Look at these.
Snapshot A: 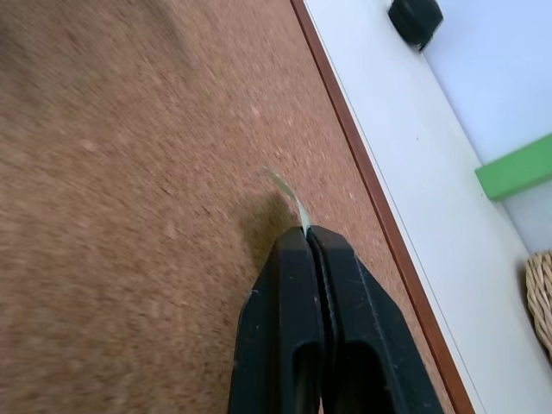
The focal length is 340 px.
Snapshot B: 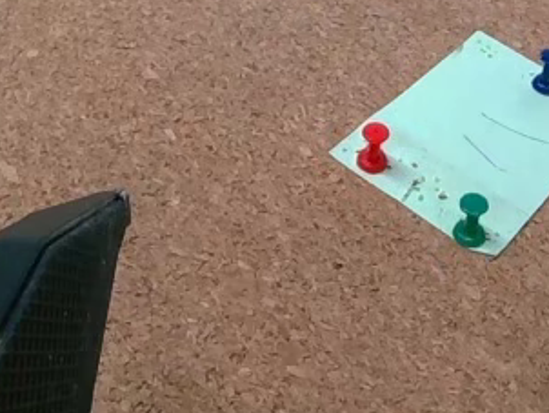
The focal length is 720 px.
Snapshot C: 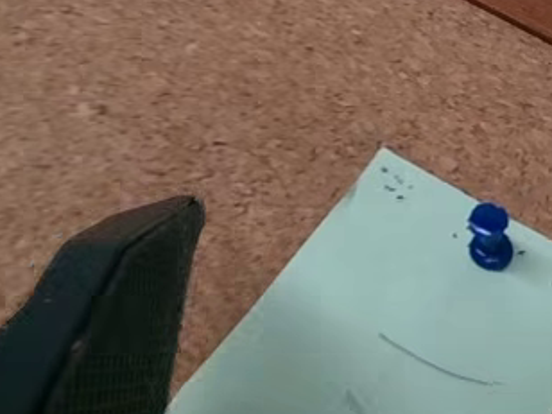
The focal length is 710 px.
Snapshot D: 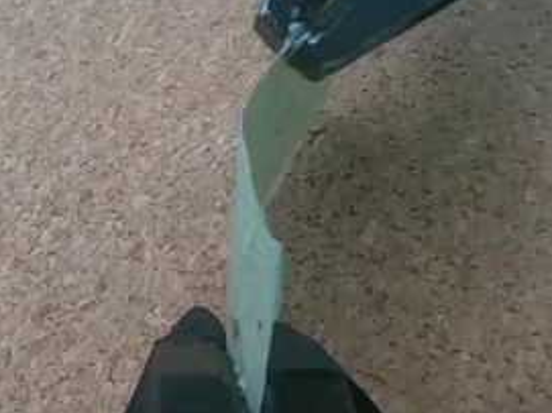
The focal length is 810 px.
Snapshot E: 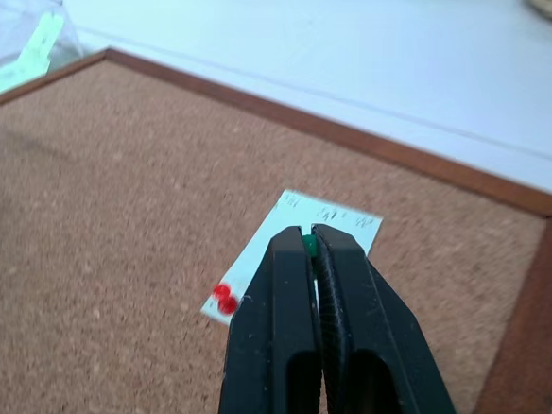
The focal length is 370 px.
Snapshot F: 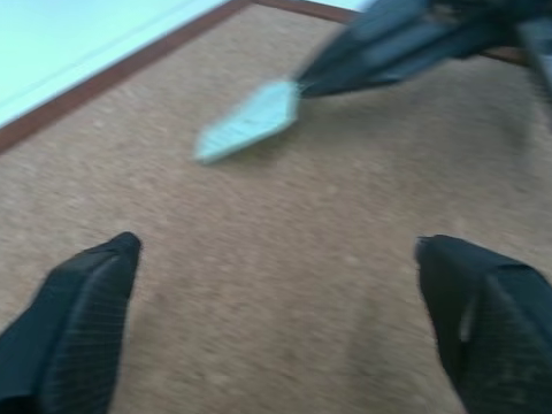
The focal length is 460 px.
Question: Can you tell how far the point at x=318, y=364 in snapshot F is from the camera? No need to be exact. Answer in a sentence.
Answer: It's 130 mm away.

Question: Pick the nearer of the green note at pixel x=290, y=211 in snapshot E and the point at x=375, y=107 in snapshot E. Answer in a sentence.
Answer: I'd say the green note at pixel x=290, y=211 in snapshot E.

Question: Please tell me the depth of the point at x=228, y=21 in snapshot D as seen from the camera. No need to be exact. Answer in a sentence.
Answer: The depth is 162 mm.

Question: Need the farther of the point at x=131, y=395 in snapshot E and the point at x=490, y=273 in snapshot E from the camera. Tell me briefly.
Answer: the point at x=490, y=273 in snapshot E

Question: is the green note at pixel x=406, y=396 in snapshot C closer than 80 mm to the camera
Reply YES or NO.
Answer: NO

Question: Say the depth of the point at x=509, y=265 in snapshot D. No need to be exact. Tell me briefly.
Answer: About 113 mm.

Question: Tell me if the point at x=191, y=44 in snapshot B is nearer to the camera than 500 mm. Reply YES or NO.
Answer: YES

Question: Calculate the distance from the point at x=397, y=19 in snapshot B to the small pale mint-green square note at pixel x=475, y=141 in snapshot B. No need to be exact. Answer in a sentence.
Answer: It's about 57 mm.

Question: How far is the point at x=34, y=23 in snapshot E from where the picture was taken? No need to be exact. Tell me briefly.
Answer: Approximately 341 mm.

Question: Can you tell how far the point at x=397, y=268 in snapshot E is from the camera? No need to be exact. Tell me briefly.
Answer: Looks like 153 mm.

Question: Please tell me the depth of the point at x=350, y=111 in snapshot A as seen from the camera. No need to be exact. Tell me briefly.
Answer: Maybe 265 mm.

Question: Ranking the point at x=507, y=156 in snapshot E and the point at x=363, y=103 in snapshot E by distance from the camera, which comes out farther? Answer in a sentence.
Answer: The point at x=363, y=103 in snapshot E is the more distant one.

